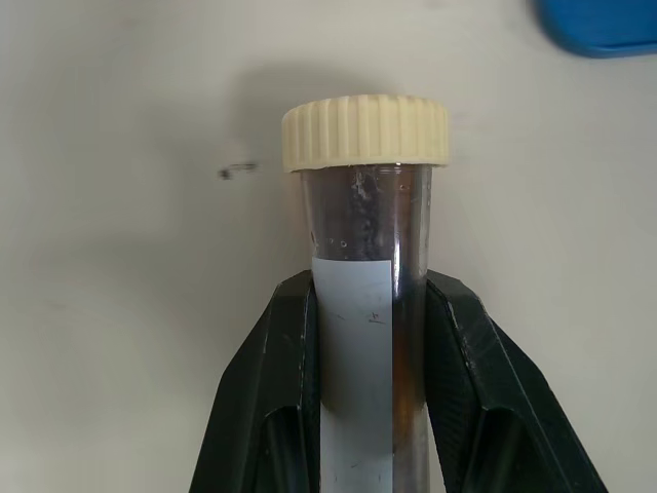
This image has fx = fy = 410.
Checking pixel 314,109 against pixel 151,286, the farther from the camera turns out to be pixel 151,286.
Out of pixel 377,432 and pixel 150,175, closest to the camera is pixel 377,432.
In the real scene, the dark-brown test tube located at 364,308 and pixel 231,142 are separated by 5 centimeters, point to point.
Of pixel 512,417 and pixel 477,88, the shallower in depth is pixel 512,417.
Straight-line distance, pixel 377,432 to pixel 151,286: 6 centimeters.
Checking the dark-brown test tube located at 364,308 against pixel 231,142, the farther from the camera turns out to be pixel 231,142.
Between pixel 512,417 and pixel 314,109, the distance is 6 centimeters.
